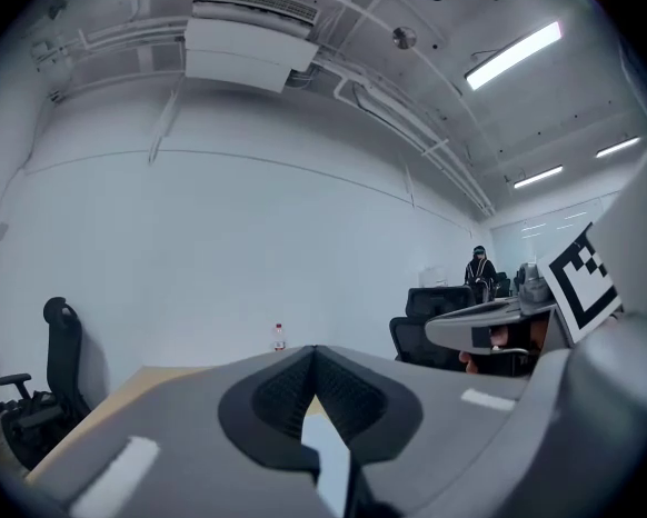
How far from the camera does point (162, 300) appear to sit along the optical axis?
2.244ft

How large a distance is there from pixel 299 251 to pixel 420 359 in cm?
100.2

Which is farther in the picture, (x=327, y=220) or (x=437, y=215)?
(x=437, y=215)

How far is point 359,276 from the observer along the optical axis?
137.8 centimetres

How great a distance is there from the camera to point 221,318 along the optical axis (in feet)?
2.724

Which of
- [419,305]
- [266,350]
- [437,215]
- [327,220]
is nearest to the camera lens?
[419,305]

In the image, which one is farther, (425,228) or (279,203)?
(425,228)

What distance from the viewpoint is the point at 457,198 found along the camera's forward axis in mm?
3537

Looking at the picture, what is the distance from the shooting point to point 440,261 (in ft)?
7.350

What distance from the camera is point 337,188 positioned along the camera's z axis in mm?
1454

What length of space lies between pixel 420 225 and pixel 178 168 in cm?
262.2

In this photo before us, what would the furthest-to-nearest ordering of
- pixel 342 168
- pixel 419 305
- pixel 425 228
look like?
pixel 425 228 > pixel 342 168 > pixel 419 305

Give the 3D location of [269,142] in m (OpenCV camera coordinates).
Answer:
(-0.438, -0.971, 1.203)

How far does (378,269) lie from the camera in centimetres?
150.6

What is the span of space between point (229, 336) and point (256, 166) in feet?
3.849

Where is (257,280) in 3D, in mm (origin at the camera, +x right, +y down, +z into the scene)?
(-404, 132, 975)

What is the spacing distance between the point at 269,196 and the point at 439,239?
8.335 feet

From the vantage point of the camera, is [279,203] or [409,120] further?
[409,120]

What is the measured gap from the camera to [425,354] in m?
0.742

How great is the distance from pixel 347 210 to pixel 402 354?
3.878 feet

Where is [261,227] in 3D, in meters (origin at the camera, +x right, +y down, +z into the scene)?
(-0.403, -0.210, 1.052)

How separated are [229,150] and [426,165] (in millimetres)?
3433

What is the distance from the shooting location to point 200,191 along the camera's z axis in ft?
2.908
